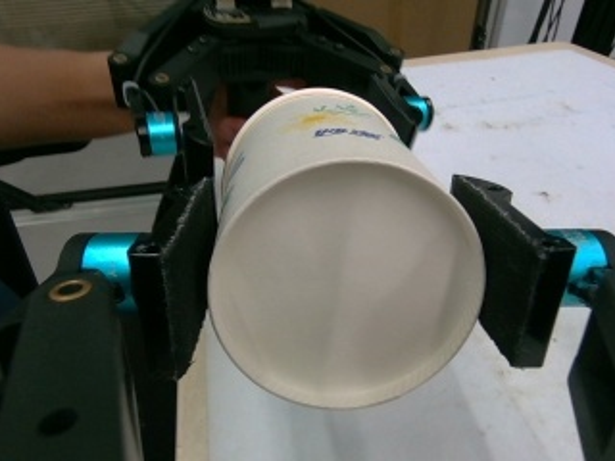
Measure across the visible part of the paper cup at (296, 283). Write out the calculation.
True size ≈ 5.2 cm
Edges: (223, 346), (427, 173)
Size in pixels = √((427 - 223)² + (346 - 173)²) = 267 px
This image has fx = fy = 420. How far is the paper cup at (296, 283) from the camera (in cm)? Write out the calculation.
Distance = focal length · true size / size in pixels = 420 · 5.2 / 267 = 8.2 cm
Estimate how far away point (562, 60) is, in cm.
53.8
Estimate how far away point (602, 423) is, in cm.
6.7
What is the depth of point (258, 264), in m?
0.078
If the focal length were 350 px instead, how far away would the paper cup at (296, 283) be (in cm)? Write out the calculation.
Distance = focal length · true size / size in pixels = 350 · 5.2 / 267 = 6.8 cm
